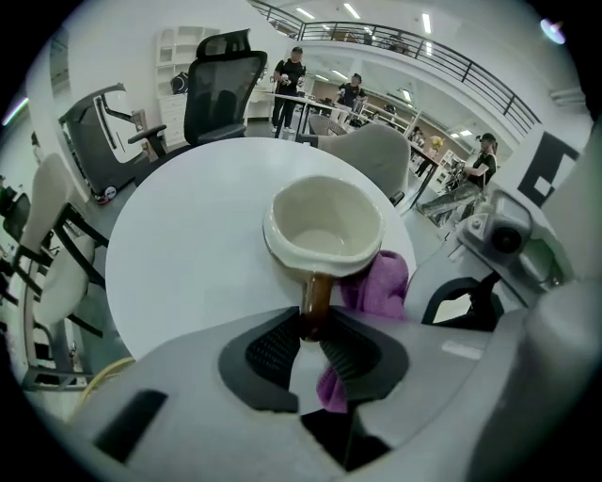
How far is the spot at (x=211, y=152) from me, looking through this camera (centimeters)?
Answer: I'd say 24.6 cm.
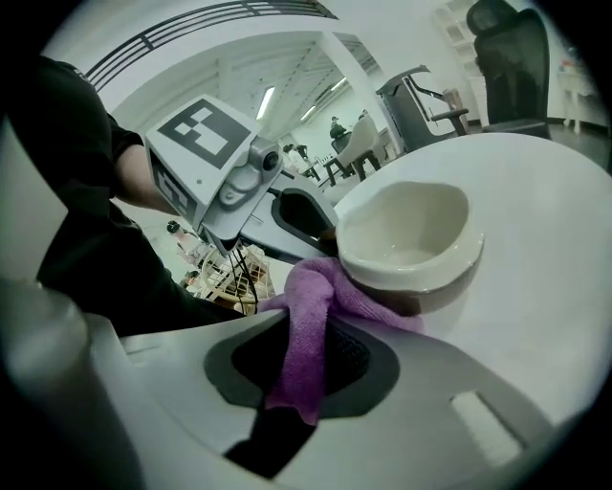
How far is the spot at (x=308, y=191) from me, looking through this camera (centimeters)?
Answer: I'd say 16.2 cm.
